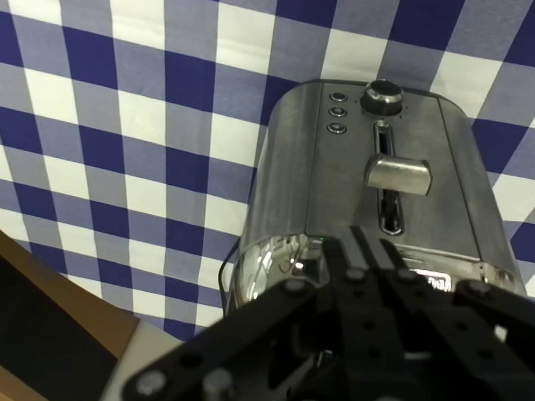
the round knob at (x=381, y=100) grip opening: 2.5 cm
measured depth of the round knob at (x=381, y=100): 26.5 cm
